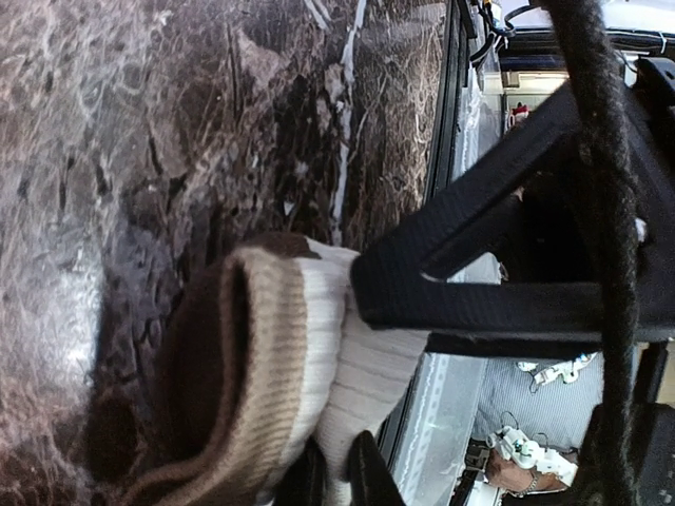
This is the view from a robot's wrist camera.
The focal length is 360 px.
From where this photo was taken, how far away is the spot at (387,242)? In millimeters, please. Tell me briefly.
The estimated depth of the spot at (387,242) from the camera is 72 millimeters.
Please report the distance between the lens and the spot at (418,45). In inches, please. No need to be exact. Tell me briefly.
From the lens, the spot at (418,45) is about 7 inches away.
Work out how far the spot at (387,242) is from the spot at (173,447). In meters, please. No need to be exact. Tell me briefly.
Straight-line distance, the spot at (387,242) to the spot at (173,447): 0.06 meters.
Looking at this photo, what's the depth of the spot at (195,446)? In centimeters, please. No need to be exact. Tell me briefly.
Seen from the camera, the spot at (195,446) lies at a depth of 6 centimeters.
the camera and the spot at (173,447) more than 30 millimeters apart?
yes
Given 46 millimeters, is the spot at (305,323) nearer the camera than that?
no
